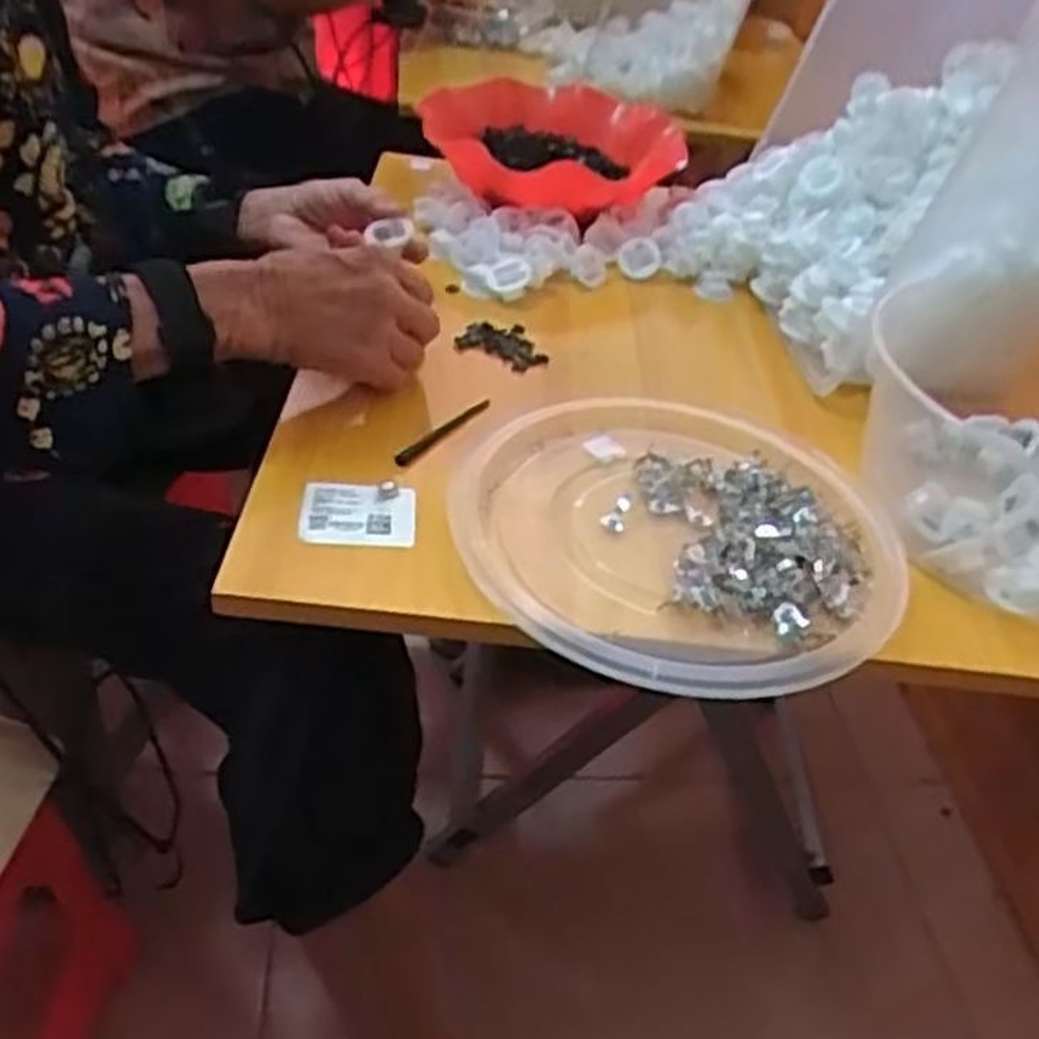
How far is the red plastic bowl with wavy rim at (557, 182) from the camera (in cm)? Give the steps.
Edge pixels: (420, 118), (687, 161)
Real size ≈ 24.8 cm
Size in the image = √((687 - 420)² + (161 - 118)²) = 270 px
Focal length ≈ 1010 px
Depth = focal length · real size / size in the image = 1010 · 24.8 / 270 = 92.8 cm
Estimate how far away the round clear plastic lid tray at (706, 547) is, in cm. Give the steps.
Edge pixels: (453, 477), (899, 626)
Real size ≈ 25.0 cm
Size in the image = √((899 - 453)² + (626 - 477)²) = 470 px
Depth = focal length · real size / size in the image = 1010 · 25.0 / 470 = 53.7 cm
